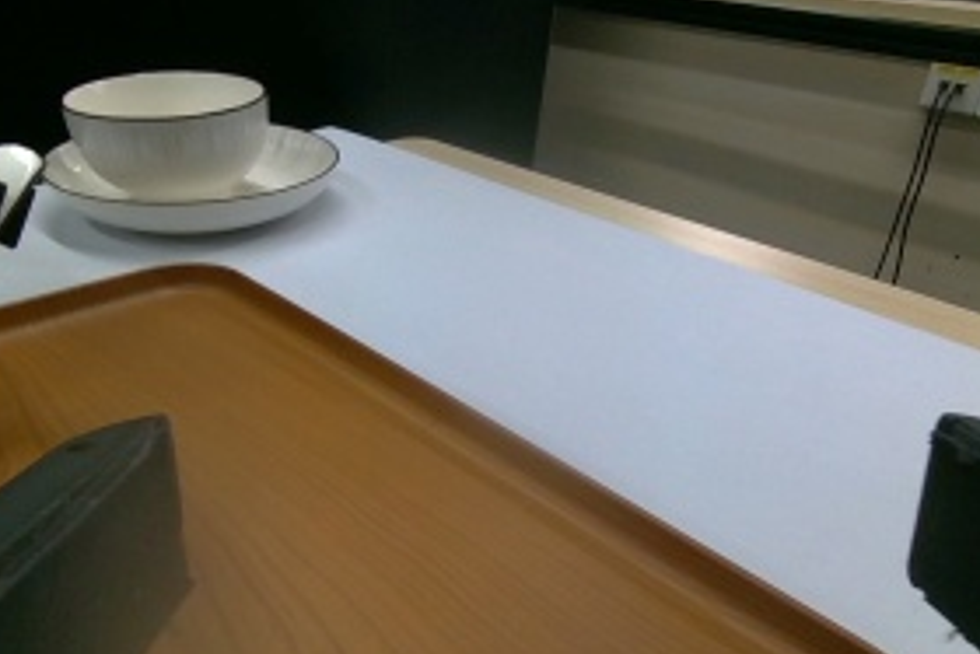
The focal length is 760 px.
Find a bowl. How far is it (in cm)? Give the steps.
Pixel: (166, 127)
Edge pixels: (71, 136), (264, 136)
Apparent span = 264 − 71 = 193 px
Real span ≈ 10.3 cm
Depth = focal length × real span ÷ apparent span = 760 × 10.3 ÷ 193 = 40.6 cm
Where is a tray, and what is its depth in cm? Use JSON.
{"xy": [456, 641], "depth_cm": 20.4}
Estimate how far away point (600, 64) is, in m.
1.55
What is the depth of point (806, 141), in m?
1.35
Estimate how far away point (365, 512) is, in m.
0.25
